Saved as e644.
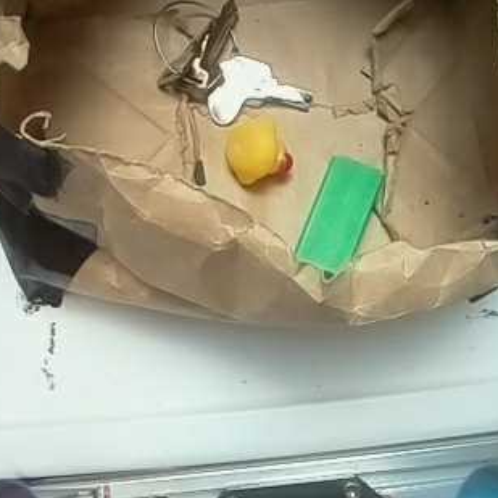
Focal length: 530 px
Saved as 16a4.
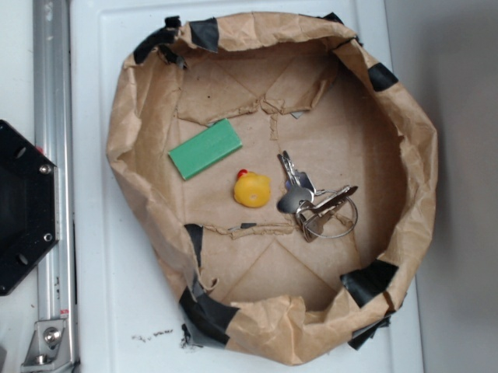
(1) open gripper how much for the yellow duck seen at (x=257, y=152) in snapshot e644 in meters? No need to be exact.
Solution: 0.03
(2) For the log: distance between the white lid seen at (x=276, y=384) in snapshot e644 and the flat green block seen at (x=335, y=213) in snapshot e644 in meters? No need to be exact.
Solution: 0.09
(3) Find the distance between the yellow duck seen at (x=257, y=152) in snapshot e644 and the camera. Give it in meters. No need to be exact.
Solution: 0.27
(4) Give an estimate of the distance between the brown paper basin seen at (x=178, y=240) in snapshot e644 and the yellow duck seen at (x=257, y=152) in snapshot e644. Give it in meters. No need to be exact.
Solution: 0.10
